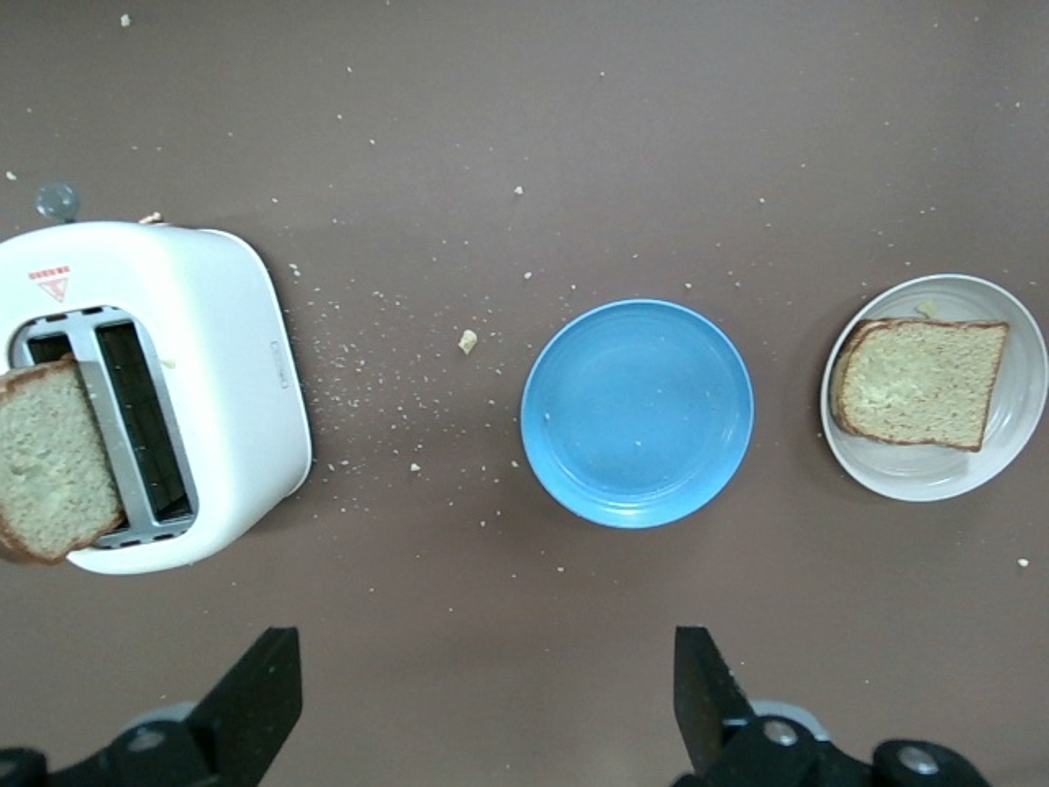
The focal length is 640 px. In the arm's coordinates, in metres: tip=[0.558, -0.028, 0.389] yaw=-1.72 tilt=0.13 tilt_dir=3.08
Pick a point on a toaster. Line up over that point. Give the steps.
Toaster: at (166, 312)
Going straight down, the gripper lands at: (512, 375)
Gap right in the image ≈ -0.202 m
Gap up in the image ≈ 0.072 m
Image right, in the arm's axes = (cos(yaw), sin(yaw)) = (cos(-1.72), sin(-1.72)) = (-0.149, -0.989)
Image up, in the arm's axes = (-sin(yaw), cos(yaw)) = (0.989, -0.149)
Move = gap right × image right + gap up × image up = -0.202 × (-0.149, -0.989) + 0.072 × (0.989, -0.149) = (0.101, 0.189) m
Target = tip + move = (0.558, -0.028) + (0.101, 0.189) = (0.659, 0.161) m
Length of the move = √(0.101² + 0.189²) = 0.214 m
Already lined up (within 0.02 m)? 0.214 ≥ 0.02, so no
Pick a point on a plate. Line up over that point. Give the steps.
Plate: at (640, 394)
Going straight down, the gripper lands at: (512, 375)
Gap right in the image ≈ 0.110 m
Gap up in the image ≈ -0.018 m
Image right, in the arm's axes = (cos(yaw), sin(yaw)) = (cos(-1.72), sin(-1.72)) = (-0.149, -0.989)
Image up, in the arm's axes = (-sin(yaw), cos(yaw)) = (0.989, -0.149)
Move = gap right × image right + gap up × image up = 0.110 × (-0.149, -0.989) + (-0.018) × (0.989, -0.149) = (-0.034, -0.106) m
Target = tip + move = (0.558, -0.028) + (-0.034, -0.106) = (0.524, -0.134) m
Length of the move = √((-0.034)² + (-0.106)²) = 0.111 m
Already lined up (within 0.02 m)? 0.111 ≥ 0.02, so no
